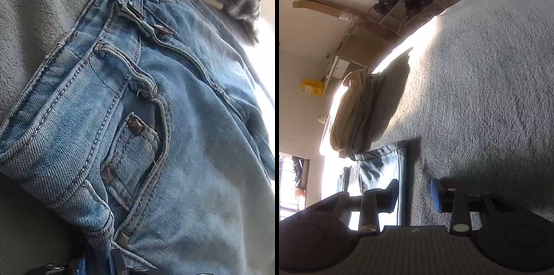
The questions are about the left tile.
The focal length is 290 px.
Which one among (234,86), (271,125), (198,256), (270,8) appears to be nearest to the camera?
(198,256)

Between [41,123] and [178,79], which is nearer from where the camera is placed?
[41,123]

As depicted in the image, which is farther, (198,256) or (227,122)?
(227,122)

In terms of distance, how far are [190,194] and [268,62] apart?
2.145 ft

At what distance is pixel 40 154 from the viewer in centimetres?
12.5

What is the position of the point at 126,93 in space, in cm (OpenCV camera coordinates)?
(-0.7, -3.0, 19.6)

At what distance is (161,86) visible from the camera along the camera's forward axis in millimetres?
218

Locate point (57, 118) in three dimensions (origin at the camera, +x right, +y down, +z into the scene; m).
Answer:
(-0.039, -0.010, 0.143)

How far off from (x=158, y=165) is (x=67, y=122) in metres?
0.075

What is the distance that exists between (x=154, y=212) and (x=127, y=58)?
0.105 meters

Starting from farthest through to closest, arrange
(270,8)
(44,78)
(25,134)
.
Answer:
(270,8) > (44,78) > (25,134)

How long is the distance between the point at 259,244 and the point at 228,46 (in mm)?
262

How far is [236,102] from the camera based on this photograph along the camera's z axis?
30.3cm

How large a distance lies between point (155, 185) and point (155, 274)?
10.0 cm

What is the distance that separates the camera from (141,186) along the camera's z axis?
18.6 cm

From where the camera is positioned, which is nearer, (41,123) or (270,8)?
(41,123)

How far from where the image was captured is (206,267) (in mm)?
214

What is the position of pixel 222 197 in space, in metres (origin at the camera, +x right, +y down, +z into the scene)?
(0.075, 0.049, 0.245)

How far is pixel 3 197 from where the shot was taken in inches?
4.98

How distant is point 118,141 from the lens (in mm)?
179

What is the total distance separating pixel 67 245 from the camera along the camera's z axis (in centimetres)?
14.4

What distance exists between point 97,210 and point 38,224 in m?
0.031

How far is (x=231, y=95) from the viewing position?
0.312 meters
